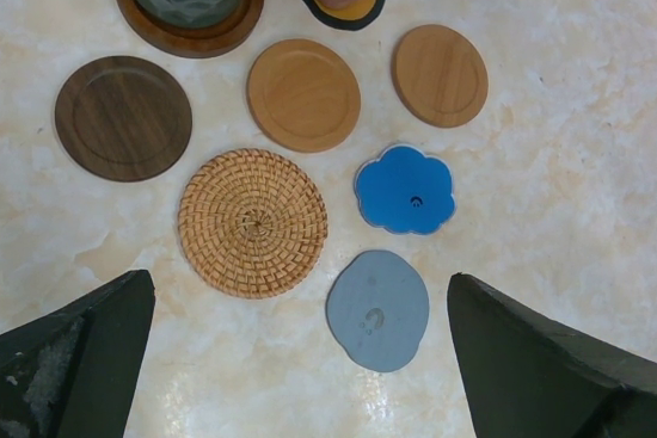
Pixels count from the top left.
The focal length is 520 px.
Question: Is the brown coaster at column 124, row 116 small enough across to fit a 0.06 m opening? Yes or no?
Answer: no

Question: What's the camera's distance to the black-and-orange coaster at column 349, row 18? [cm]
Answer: 42.0 cm

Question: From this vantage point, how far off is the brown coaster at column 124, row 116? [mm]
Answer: 353 mm

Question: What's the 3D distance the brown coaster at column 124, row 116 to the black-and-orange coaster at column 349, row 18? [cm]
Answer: 19.8 cm

